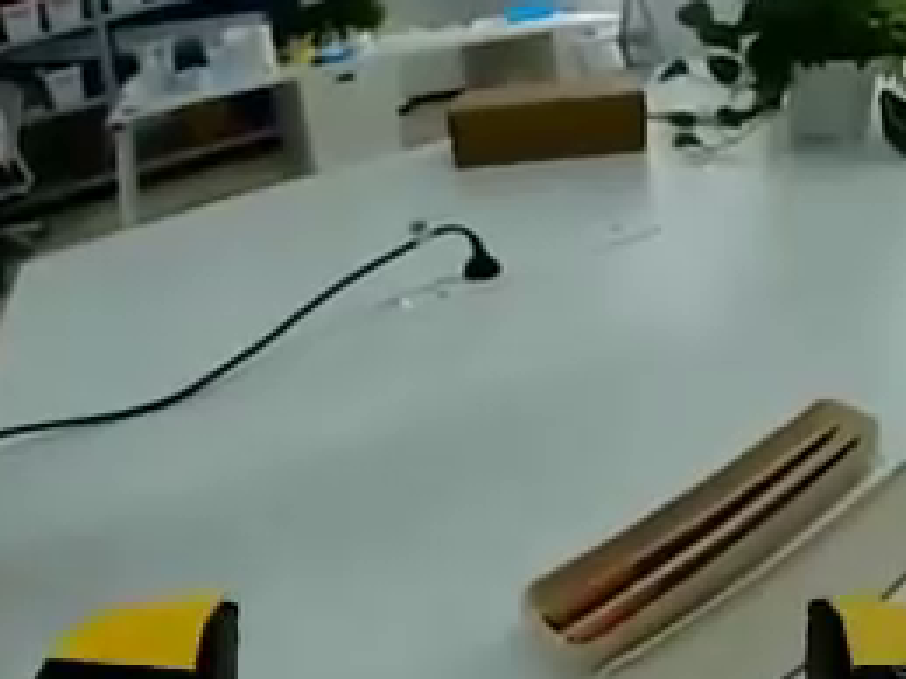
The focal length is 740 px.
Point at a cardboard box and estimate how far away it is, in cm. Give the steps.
Pixel: (578, 117)
Opposite edges: (449, 130), (644, 112)
Size in the image = √((644 - 449)² + (130 - 112)²) = 196 px
True size ≈ 29.7 cm
Depth = focal length × true size / size in the image = 740 × 29.7 / 196 = 112.1 cm
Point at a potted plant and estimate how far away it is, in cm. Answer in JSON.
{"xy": [827, 12], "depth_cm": 99.2}
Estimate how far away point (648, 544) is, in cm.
37.0
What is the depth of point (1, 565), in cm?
37.8
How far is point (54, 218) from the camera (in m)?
4.304
